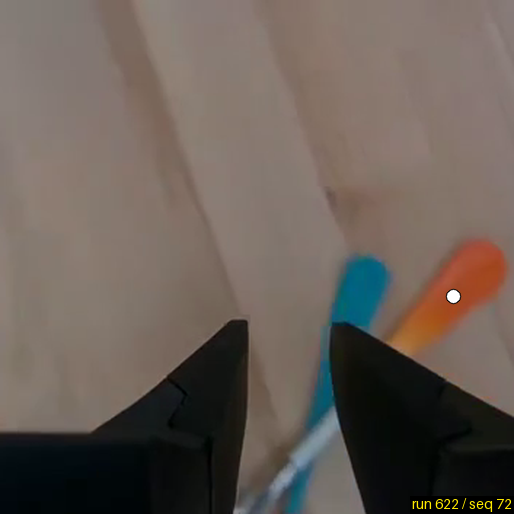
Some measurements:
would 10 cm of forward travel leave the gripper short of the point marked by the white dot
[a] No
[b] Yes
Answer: a
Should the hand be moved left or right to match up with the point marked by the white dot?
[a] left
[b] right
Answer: b
